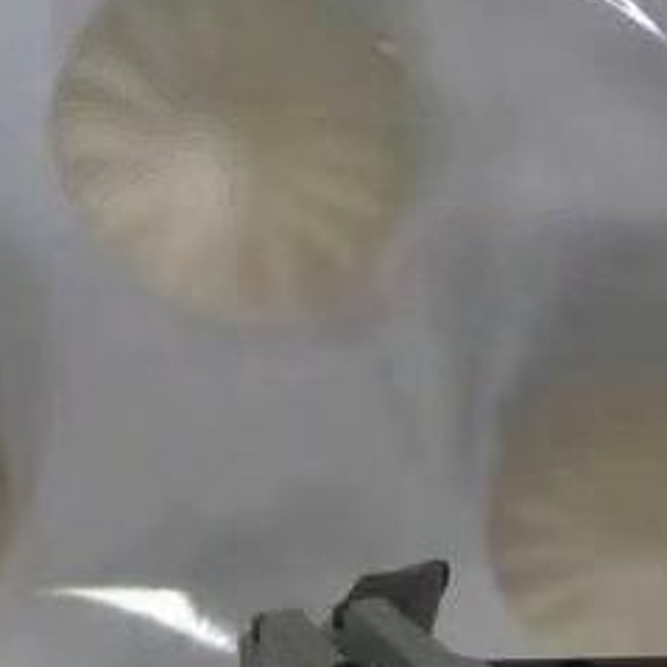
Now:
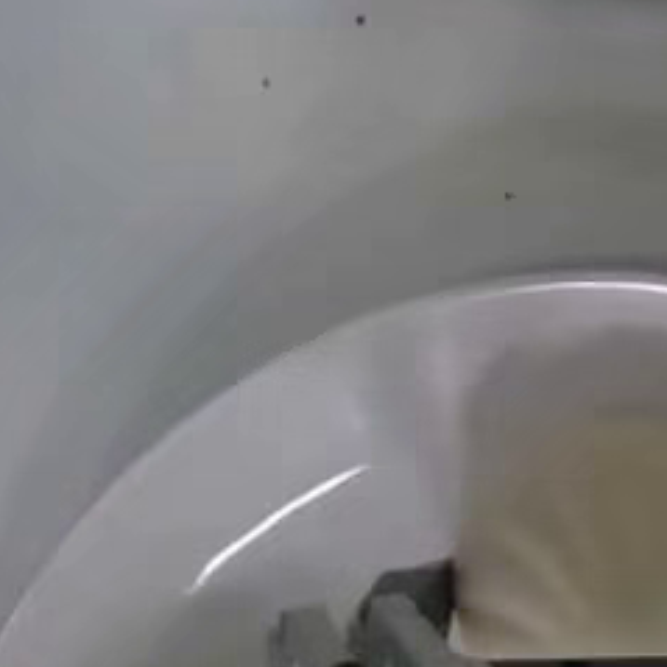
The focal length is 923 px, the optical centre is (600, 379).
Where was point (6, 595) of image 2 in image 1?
out of view
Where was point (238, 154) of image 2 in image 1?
out of view
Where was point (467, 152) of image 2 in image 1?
out of view
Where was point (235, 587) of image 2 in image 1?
out of view
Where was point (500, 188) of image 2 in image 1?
out of view
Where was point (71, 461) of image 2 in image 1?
out of view
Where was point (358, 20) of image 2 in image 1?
out of view
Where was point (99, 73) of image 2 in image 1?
out of view
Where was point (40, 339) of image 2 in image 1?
out of view
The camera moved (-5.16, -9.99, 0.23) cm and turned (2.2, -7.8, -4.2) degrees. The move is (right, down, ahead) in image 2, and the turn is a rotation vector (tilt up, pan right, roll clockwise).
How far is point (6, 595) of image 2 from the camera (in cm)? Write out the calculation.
In image 1: out of view, so can't triangulate
Depth by eye: about 24.0 cm
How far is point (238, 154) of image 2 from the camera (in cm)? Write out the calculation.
In image 1: out of view, so can't triangulate
Depth by eye: about 24.3 cm
